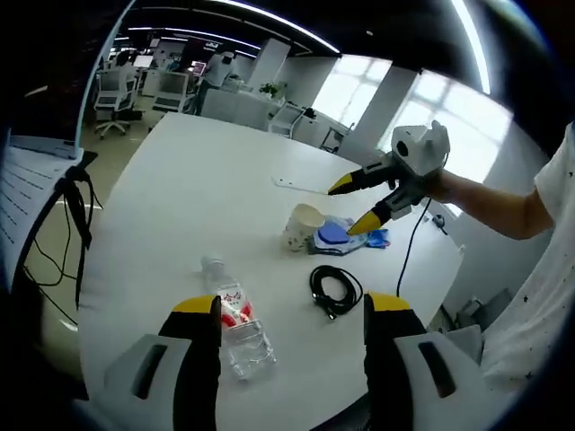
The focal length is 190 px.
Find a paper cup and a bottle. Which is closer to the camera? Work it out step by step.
Paper cup: pixel (304, 222), depth ≈ 36.0 cm
Bottle: pixel (244, 340), depth ≈ 17.5 cm
Compare the depths: 17.5 < 36.0
Answer: bottle
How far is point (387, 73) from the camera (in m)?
2.413
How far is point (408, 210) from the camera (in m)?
0.234
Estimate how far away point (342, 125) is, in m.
3.455
